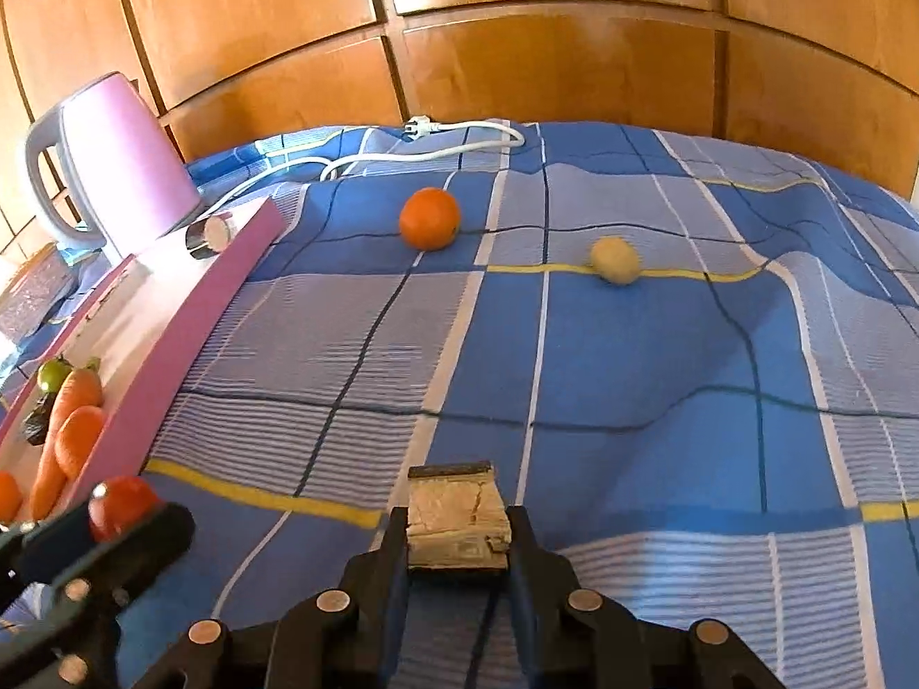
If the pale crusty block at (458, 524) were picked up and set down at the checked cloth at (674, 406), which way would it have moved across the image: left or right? right
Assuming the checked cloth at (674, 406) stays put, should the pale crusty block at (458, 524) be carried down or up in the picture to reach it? up
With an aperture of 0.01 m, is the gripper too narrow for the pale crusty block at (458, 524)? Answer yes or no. yes
